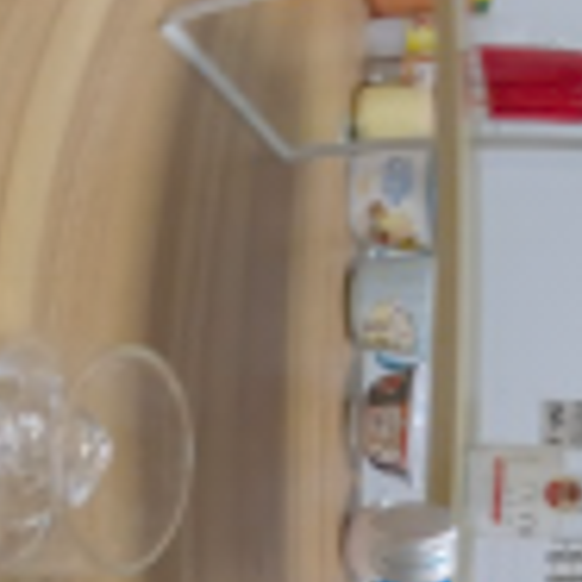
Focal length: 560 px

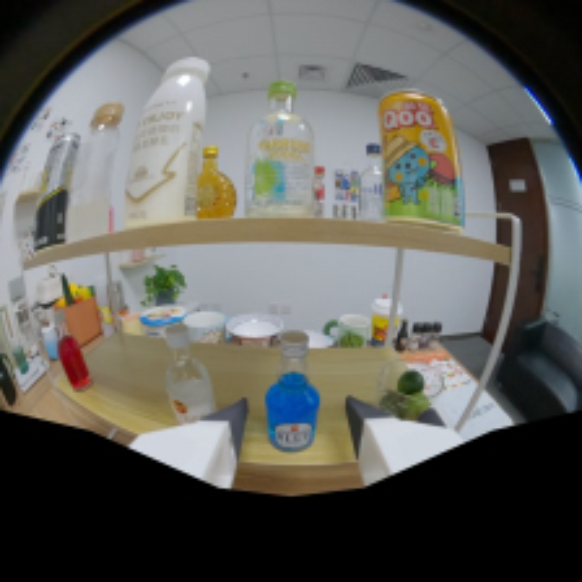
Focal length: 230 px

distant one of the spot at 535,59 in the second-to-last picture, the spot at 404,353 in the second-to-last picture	The spot at 404,353 in the second-to-last picture.
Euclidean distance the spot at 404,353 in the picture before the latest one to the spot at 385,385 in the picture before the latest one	4.8 cm.
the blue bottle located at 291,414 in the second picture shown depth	13.9 cm.
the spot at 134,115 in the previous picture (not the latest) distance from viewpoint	27.0 cm.
